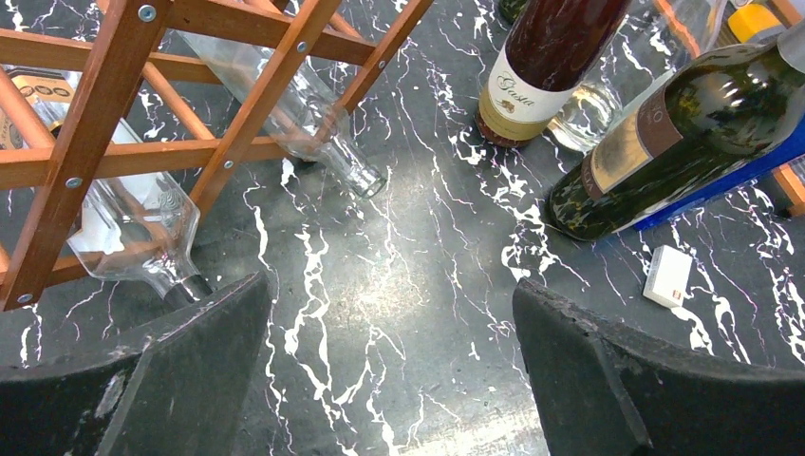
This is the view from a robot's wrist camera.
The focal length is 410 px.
- When passing the glossy brown wine bottle @ (563, 28) over to the dark green bottle @ (725, 111), does the object travel leftward in the photo?
= no
- If the arm carries something sideways from the glossy brown wine bottle @ (563, 28) to the dark green bottle @ (725, 111), which direction does it move across the picture, right or left?
= right
